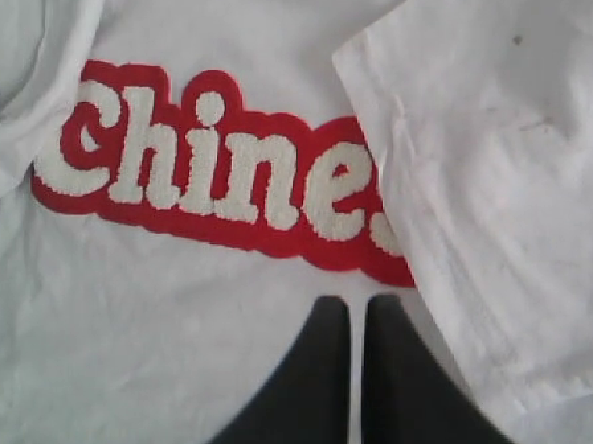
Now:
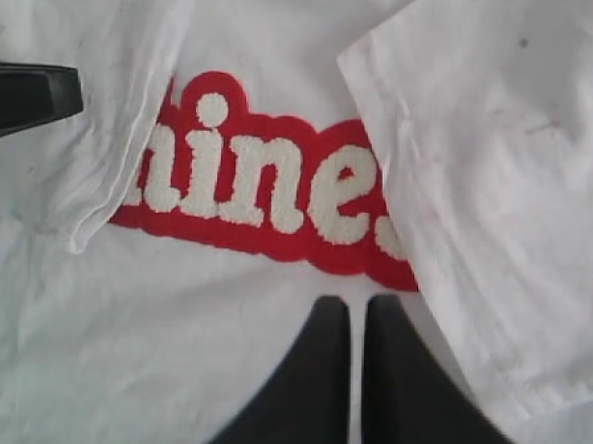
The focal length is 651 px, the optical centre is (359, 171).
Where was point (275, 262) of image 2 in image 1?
[270, 258]
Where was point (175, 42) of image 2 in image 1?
[171, 41]
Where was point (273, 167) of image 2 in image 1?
[268, 164]
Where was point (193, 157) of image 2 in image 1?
[192, 155]
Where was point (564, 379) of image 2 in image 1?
[559, 374]
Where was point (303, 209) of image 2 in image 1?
[298, 206]
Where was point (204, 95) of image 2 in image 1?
[202, 94]
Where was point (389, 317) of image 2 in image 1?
on the gripper
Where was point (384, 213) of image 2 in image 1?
[379, 209]
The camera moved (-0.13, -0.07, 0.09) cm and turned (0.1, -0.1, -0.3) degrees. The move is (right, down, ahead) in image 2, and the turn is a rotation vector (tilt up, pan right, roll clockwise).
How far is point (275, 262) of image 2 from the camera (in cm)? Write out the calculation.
In image 1: (270, 258)
Lens distortion: small
Without the rotation = (270, 258) rotated by (-0.1, 0.1, 0.3) degrees = (271, 259)
Disparity in x = 271 - 275 = -4 px, too small to triangulate
Estimated depth: about 30.8 cm
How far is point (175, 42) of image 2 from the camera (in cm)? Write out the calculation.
In image 1: (171, 41)
Lens distortion: small
Without the rotation = (171, 41) rotated by (-0.1, 0.1, 0.3) degrees = (173, 41)
Disparity in x = 173 - 175 = -2 px, too small to triangulate
Estimated depth: about 35.7 cm
